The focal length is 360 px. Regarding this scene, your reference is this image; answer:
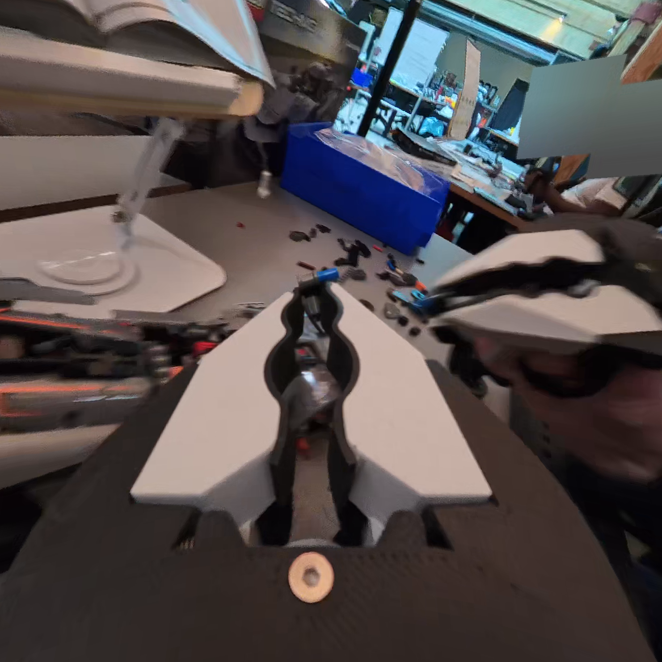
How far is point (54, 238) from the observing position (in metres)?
0.320

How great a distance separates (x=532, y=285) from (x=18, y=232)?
40.4 centimetres

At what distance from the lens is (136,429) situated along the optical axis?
74 millimetres

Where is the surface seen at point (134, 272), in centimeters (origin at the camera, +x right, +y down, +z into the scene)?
(-18.3, -5.4, 32.4)

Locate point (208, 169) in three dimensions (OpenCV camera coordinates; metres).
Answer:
(-0.180, -0.234, 0.511)

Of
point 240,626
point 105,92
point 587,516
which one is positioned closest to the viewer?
point 240,626

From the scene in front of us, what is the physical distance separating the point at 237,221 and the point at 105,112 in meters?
0.282

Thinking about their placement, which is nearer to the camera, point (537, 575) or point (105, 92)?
point (537, 575)

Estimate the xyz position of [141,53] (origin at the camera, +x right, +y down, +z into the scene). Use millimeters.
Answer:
(-118, -172, 216)

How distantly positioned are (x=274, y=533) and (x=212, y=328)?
0.471ft

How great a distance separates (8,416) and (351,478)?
143mm

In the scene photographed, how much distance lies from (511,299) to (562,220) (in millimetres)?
80

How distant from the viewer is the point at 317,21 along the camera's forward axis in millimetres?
532

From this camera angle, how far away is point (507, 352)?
0.188 meters

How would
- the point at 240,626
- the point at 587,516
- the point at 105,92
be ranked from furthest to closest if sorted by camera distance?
the point at 587,516 > the point at 105,92 > the point at 240,626

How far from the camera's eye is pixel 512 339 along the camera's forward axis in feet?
0.514

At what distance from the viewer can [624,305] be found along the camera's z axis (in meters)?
0.167

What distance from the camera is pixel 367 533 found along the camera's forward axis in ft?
0.771

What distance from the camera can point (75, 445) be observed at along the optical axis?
0.143m

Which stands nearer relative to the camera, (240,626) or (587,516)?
(240,626)

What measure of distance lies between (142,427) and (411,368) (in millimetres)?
64

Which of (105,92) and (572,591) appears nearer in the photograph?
(572,591)

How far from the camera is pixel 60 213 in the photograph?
351 millimetres
